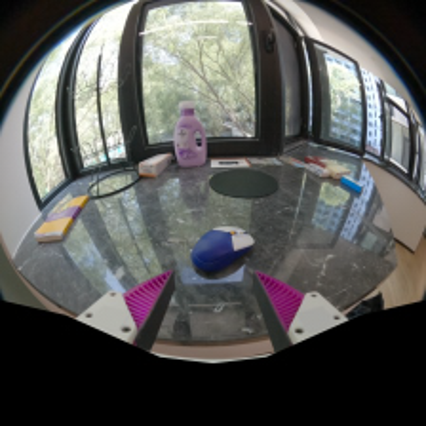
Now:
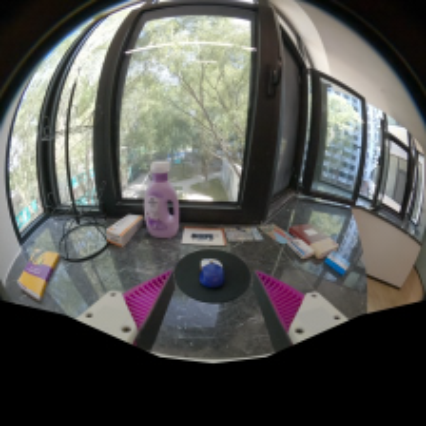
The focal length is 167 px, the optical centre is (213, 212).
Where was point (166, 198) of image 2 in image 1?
[194, 129]
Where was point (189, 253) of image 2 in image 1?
[219, 172]
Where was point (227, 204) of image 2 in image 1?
[247, 138]
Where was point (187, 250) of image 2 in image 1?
[217, 170]
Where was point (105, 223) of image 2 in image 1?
[134, 168]
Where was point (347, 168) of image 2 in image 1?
[351, 120]
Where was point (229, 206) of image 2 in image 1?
[249, 139]
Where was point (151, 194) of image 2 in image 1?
[180, 127]
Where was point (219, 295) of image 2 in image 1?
[253, 193]
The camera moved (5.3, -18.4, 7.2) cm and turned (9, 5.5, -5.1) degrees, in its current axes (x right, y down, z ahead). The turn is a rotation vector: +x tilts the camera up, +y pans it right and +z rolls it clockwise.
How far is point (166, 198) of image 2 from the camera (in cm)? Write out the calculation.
In image 1: (194, 129)
Lens distortion: too large to triangulate
Estimated depth ≈ 54.1 cm
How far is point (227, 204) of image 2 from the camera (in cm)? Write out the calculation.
In image 1: (247, 138)
Lens distortion: too large to triangulate
Estimated depth ≈ 71.3 cm
